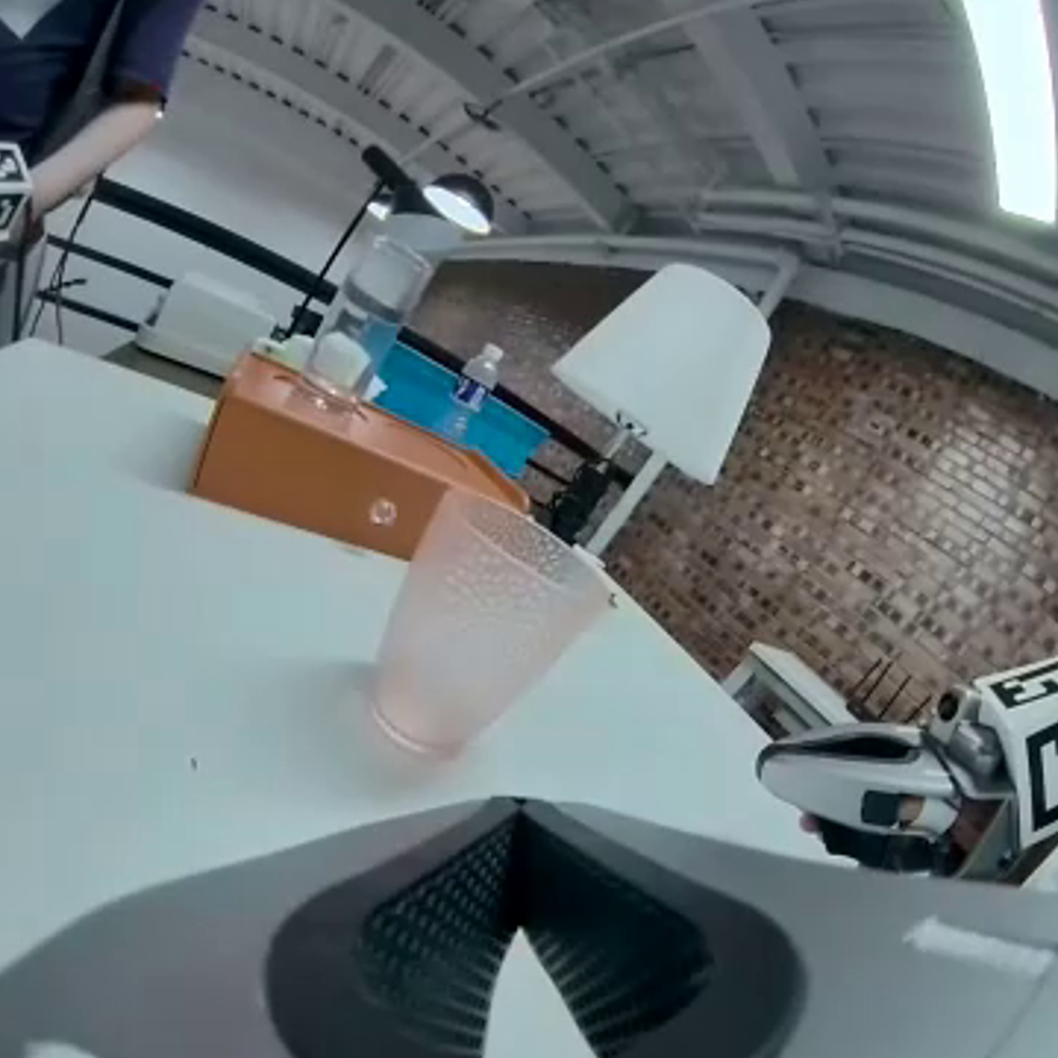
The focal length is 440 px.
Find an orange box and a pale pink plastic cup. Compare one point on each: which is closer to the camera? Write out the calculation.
Orange box: pixel (321, 468), depth: about 27.0 cm
Pale pink plastic cup: pixel (474, 624), depth: about 15.1 cm
Comparison: 15.1 < 27.0
Answer: pale pink plastic cup
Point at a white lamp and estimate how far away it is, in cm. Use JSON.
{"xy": [653, 392], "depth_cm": 37.7}
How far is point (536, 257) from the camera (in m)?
3.911
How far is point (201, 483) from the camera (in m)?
0.238
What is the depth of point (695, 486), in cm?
235.1
